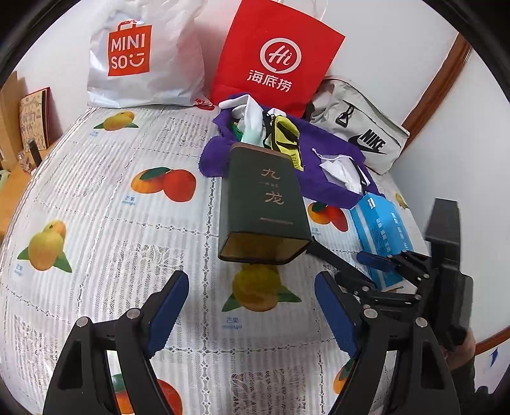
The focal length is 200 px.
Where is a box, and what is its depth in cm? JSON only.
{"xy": [264, 226], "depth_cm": 15.9}
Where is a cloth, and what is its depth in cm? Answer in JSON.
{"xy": [316, 188], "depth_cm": 28.1}
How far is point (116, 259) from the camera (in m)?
0.155
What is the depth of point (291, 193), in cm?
19.2
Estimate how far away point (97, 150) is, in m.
0.208
